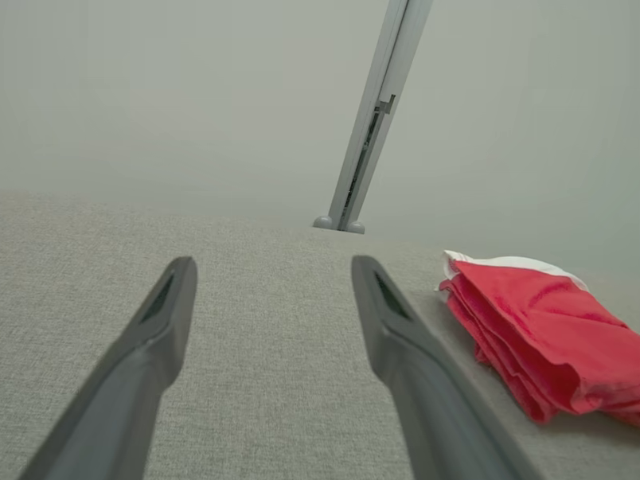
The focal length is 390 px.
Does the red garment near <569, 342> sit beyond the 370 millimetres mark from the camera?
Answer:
Nope.
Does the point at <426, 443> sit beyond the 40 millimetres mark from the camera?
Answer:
Yep.
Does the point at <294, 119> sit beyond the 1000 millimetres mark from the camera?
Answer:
Nope.
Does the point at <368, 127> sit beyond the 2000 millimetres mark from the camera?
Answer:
Nope.
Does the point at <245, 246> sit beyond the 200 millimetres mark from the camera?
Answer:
Yep.
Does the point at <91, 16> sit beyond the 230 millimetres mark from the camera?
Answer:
Yep.
